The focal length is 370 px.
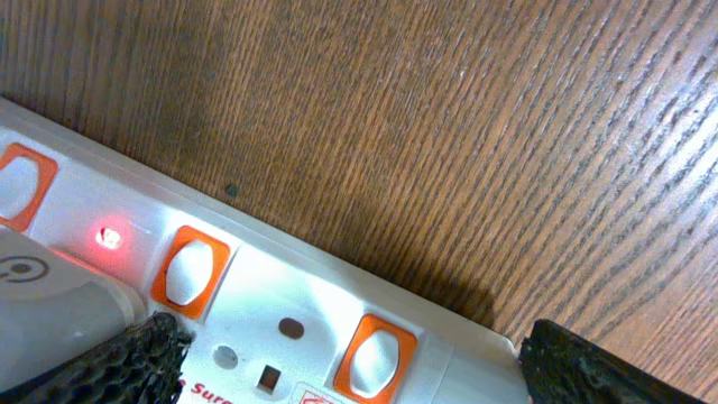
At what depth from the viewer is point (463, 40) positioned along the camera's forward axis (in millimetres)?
93

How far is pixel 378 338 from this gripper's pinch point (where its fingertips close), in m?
0.006

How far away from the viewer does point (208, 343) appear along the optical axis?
10.1 cm

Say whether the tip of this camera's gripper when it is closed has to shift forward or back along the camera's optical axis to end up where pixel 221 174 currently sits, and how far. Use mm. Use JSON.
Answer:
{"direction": "forward", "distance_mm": 18}

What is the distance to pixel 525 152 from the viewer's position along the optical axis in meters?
0.098

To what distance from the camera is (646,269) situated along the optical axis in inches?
3.93

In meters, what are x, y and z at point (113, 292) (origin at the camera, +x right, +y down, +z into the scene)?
(-0.056, 0.021, 0.084)

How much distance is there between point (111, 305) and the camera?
0.267ft

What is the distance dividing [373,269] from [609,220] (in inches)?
2.65

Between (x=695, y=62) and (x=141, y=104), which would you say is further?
(x=141, y=104)

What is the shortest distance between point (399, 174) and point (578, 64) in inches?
2.07

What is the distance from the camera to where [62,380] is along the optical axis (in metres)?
0.060

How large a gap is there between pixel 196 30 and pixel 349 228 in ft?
0.237

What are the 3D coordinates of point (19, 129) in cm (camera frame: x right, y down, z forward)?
(-9.6, -2.0, 10.3)

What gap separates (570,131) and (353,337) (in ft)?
0.257

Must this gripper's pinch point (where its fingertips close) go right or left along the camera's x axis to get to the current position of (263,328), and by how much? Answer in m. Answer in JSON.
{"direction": "left", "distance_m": 0.025}

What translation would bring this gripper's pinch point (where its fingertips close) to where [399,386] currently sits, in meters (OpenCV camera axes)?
(0.012, 0.014, 0.000)

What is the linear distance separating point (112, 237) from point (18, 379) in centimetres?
3.9

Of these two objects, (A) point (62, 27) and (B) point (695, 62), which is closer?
(B) point (695, 62)

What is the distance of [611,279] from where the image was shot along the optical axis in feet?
0.335

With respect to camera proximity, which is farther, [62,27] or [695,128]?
[62,27]

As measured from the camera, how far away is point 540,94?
0.307 ft

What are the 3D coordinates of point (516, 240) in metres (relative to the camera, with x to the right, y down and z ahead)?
(0.046, 0.011, 0.104)

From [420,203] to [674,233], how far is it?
0.222 feet

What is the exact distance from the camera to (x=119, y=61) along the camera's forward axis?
0.361 feet
